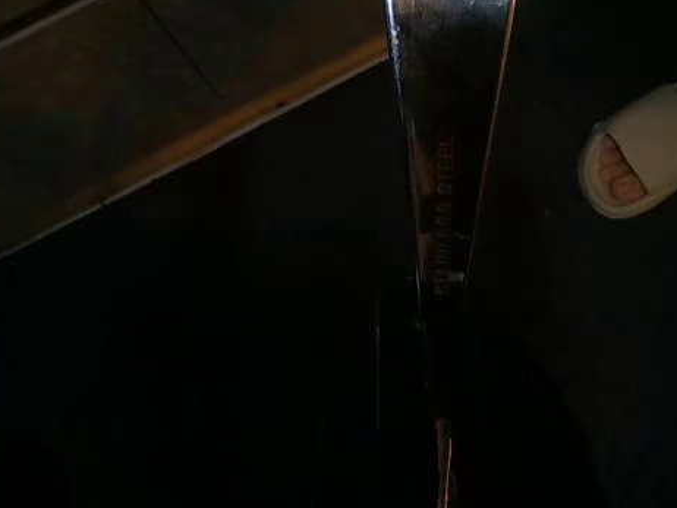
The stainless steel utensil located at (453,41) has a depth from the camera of 0.067 metres.
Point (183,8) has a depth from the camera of 0.479 metres.
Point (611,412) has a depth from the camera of 0.626 metres.
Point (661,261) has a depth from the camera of 0.633 metres.
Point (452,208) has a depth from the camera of 0.075 metres.
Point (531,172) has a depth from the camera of 0.669 metres.
